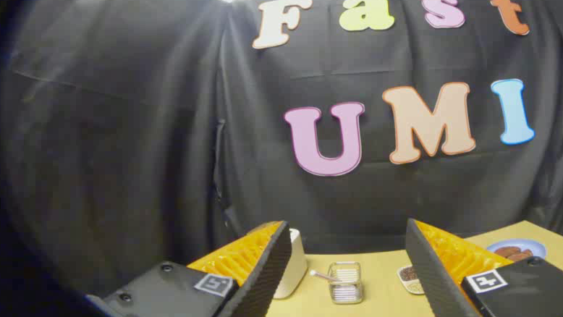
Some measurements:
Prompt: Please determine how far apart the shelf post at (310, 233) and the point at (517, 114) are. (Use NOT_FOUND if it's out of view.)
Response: NOT_FOUND

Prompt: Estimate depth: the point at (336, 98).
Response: roughly 30.5 inches

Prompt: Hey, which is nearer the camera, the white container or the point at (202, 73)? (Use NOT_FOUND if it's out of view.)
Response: the white container

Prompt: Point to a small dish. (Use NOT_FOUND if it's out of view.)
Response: (408, 276)

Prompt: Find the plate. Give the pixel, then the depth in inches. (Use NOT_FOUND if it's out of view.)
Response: (515, 249), 14.1 inches

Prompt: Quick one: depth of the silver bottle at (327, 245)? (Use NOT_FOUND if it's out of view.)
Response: NOT_FOUND

